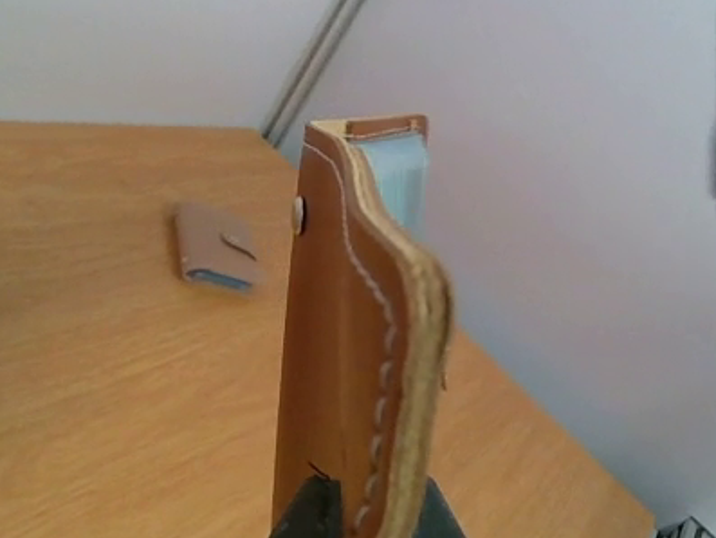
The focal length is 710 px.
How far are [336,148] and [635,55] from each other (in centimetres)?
74.5

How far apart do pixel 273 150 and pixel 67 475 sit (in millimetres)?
606

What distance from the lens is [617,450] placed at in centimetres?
82.5

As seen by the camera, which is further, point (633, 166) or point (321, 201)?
point (633, 166)

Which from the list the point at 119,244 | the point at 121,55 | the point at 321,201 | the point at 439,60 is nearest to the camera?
the point at 321,201

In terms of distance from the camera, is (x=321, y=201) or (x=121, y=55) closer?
(x=321, y=201)

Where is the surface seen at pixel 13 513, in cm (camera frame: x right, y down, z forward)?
(-19.3, 13.7, 39.4)

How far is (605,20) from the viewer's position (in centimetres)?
76.2

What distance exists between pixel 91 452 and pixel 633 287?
0.595m

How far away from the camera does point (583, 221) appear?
80.6 centimetres

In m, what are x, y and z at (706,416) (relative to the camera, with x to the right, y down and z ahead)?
(0.384, 0.162, 0.772)

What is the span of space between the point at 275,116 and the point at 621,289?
0.513 meters

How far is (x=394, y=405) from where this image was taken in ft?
0.235

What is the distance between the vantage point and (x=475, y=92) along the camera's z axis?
2.788ft

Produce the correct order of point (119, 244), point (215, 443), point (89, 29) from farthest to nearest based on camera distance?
point (89, 29), point (119, 244), point (215, 443)

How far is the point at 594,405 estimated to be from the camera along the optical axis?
0.831m

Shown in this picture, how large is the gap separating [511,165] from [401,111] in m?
0.162

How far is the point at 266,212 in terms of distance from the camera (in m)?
0.818

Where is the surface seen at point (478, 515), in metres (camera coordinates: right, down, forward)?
(0.104, 0.212, 0.608)

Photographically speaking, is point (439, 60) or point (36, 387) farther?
point (439, 60)

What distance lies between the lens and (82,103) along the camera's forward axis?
734 millimetres

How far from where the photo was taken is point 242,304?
0.657 m

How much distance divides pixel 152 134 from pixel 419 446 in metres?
0.797
